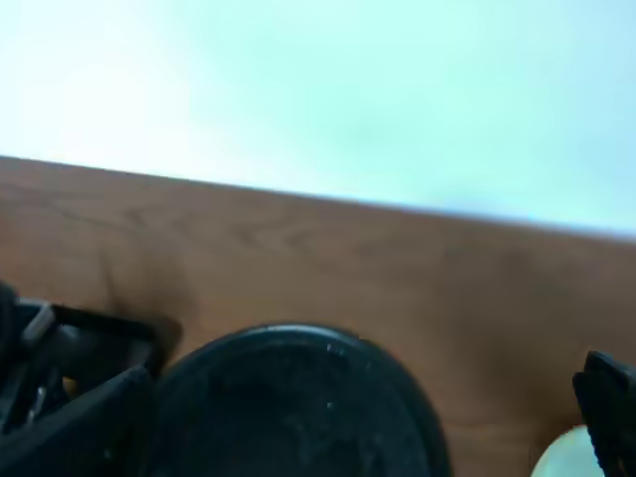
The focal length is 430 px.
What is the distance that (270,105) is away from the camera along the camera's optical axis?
63.0cm

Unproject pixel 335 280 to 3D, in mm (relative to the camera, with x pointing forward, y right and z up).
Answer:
(635, 28, -61)

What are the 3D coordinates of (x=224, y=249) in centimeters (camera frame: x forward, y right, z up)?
(70.0, -14.6, -1.8)

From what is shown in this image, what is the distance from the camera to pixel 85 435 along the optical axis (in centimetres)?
7.6

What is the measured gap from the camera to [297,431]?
1.607 feet

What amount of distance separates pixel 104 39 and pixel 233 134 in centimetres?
21.9

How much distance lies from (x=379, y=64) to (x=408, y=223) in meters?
0.264

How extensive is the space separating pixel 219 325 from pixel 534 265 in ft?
1.532

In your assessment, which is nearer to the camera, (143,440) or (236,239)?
(143,440)

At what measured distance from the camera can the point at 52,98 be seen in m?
0.760

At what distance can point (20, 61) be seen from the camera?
72.2 cm

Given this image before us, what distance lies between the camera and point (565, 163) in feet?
1.869

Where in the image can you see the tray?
(294, 406)

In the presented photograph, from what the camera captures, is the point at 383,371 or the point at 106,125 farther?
the point at 106,125

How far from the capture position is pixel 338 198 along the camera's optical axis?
0.725 m

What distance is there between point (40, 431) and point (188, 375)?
50.2cm

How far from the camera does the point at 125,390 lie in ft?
0.291

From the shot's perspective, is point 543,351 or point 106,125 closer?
point 543,351
